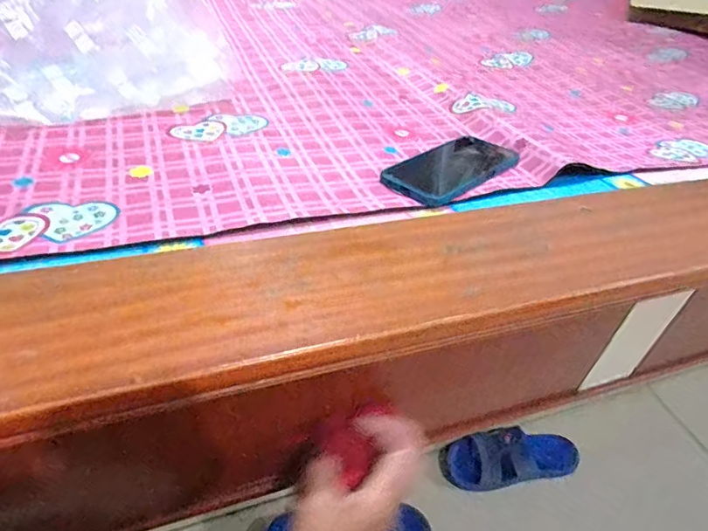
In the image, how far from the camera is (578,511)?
34.82 inches

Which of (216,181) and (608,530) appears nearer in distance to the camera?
(216,181)

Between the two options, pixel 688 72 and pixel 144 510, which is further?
pixel 688 72

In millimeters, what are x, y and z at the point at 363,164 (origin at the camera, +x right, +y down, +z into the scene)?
(10, -110, 530)

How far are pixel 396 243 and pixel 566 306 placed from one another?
145mm

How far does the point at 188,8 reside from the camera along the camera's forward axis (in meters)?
0.61

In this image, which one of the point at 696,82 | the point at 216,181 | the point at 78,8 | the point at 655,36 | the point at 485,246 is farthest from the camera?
the point at 655,36

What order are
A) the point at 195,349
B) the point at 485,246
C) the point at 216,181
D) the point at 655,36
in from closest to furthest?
1. the point at 195,349
2. the point at 485,246
3. the point at 216,181
4. the point at 655,36

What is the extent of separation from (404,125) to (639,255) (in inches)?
12.71

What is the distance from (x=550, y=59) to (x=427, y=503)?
2.809 ft

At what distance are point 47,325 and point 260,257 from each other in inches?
5.85

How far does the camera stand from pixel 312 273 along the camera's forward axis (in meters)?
0.37

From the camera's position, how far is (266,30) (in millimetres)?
909

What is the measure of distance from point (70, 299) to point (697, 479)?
122.1 centimetres

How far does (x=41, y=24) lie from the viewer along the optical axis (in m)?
0.60

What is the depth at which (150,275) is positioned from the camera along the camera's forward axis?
0.35 meters

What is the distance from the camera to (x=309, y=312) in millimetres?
339

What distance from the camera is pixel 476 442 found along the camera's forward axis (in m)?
0.96

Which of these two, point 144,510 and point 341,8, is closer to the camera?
point 144,510

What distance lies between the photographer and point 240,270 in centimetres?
36.6

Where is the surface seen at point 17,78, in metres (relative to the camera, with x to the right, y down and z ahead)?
(-0.402, -0.224, 0.581)

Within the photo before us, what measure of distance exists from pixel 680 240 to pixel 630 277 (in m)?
0.09

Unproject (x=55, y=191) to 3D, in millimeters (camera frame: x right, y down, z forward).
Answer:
(-270, -67, 439)
